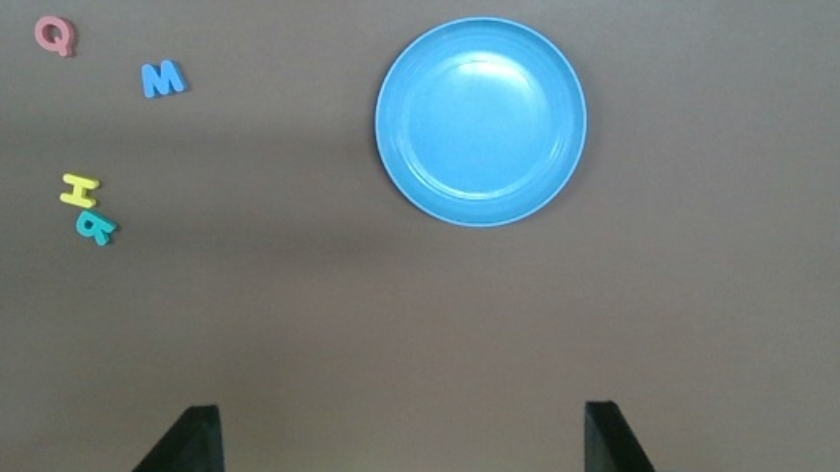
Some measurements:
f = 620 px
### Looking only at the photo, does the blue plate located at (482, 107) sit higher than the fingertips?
yes

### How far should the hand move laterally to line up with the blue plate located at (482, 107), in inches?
right 2.0

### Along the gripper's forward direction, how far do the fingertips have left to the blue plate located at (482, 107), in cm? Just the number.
43.6

